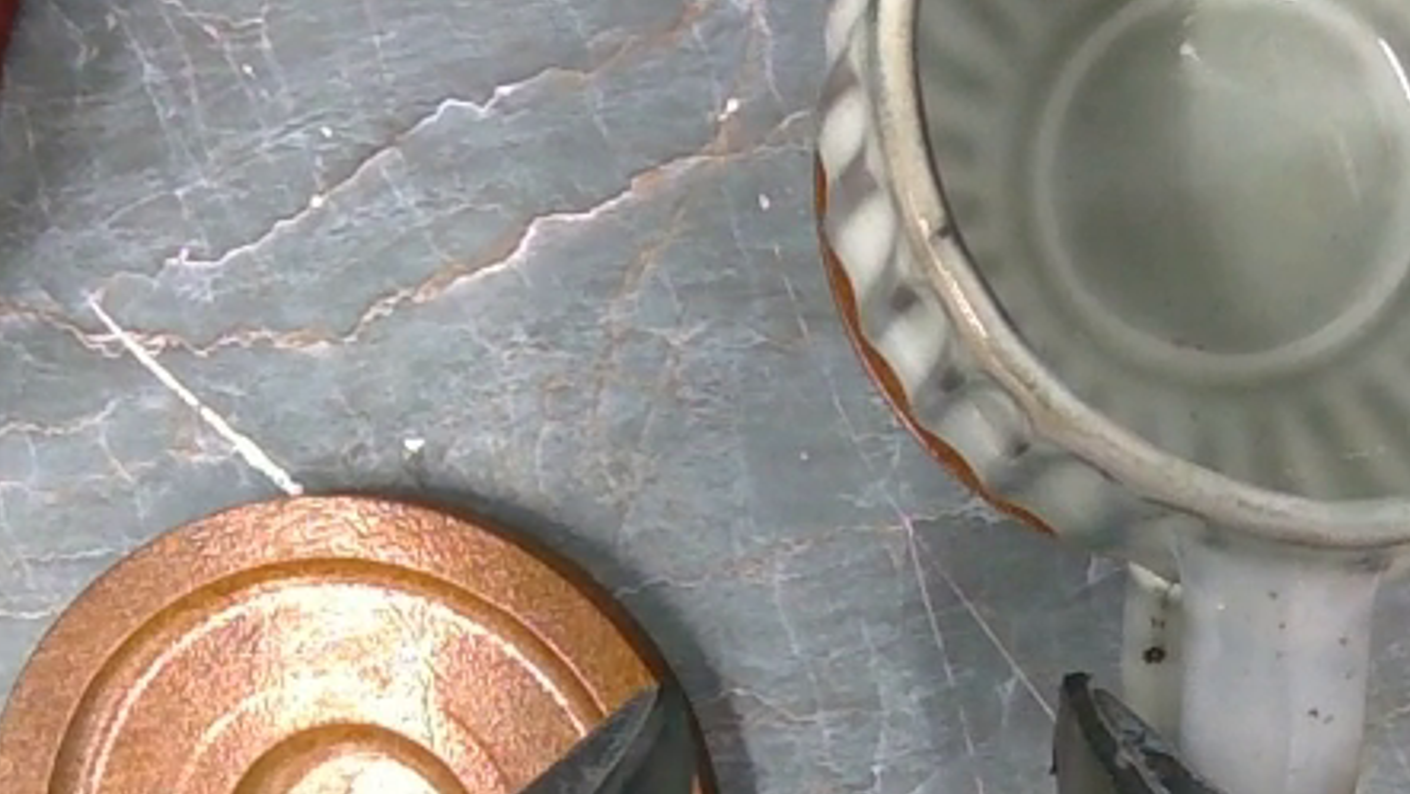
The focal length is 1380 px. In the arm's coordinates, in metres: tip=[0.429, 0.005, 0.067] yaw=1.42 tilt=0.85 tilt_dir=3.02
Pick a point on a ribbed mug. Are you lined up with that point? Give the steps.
Ribbed mug: pixel (1392, 113)
Going straight down, the gripper lands at: (889, 660)
Error right in the picture ≈ 0.068 m
Error up in the picture ≈ 0.075 m
Picture right, in the arm's axes = (cos(yaw), sin(yaw)) = (cos(1.42), sin(1.42)) = (0.150, 0.989)
Picture up, in the arm's axes = (-sin(yaw), cos(yaw)) = (-0.989, 0.150)
Move = error right × picture right + error up × picture up = 0.068 × (0.150, 0.989) + 0.075 × (-0.989, 0.150) = (-0.064, 0.079) m
Target = tip + move = (0.429, 0.005) + (-0.064, 0.079) = (0.365, 0.084) m
Length of the move = √((-0.064)² + 0.079²) = 0.102 m
Lined up (within 0.02 m)? 0.102 ≥ 0.02, so no
